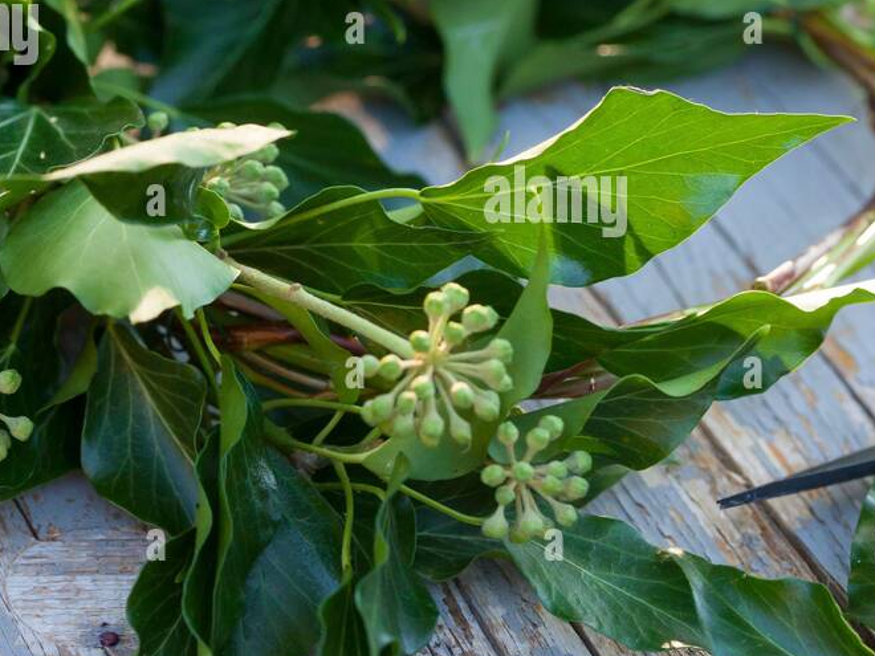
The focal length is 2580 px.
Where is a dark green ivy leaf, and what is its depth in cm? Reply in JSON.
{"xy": [617, 158], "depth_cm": 58.9}
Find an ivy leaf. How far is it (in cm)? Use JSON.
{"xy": [740, 330], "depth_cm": 60.5}
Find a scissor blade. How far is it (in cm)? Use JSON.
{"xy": [850, 467], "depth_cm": 64.1}
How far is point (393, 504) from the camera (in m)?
0.602
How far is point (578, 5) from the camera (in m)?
0.768
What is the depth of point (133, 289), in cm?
55.3
